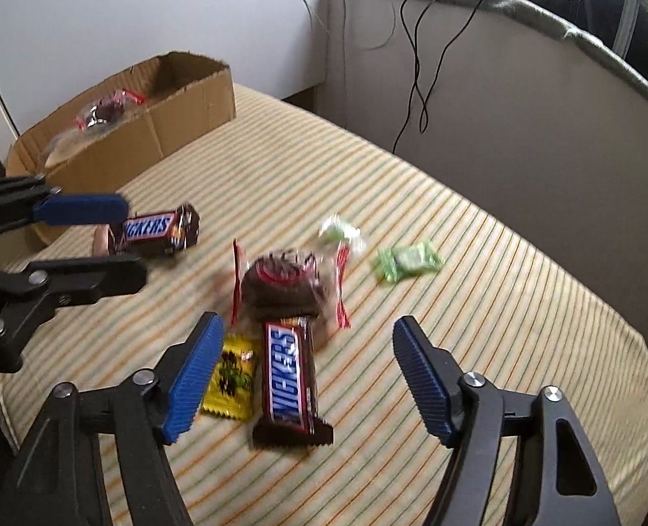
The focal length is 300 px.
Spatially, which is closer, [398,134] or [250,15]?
[250,15]

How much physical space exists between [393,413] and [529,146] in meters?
0.489

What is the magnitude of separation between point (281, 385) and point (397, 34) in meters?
0.586

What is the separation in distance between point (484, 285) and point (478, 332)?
3.8cm

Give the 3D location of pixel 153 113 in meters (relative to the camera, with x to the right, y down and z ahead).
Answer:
(-0.149, -0.129, 0.207)

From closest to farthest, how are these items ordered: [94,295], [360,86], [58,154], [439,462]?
[94,295]
[439,462]
[58,154]
[360,86]

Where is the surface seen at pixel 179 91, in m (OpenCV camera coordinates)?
(-0.129, -0.154, 0.214)

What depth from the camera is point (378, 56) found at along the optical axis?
488 mm

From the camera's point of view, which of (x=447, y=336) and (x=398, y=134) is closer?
(x=447, y=336)

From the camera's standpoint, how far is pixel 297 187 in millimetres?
238

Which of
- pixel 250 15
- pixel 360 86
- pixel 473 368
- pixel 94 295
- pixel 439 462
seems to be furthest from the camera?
pixel 360 86

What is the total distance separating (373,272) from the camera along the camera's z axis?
20.0 centimetres

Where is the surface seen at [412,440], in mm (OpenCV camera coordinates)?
(51, 101, 143)

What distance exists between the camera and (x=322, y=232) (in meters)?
0.212

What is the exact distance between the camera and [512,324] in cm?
18.0

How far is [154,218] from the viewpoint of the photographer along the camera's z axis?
0.187 m

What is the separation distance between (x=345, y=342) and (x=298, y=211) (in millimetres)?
106

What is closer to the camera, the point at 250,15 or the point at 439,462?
the point at 439,462

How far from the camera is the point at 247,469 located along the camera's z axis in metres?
0.129

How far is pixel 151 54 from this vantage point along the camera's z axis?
29.8cm

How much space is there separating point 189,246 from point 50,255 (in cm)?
15.5

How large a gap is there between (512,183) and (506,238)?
338mm

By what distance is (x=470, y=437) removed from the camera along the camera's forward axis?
0.054 metres
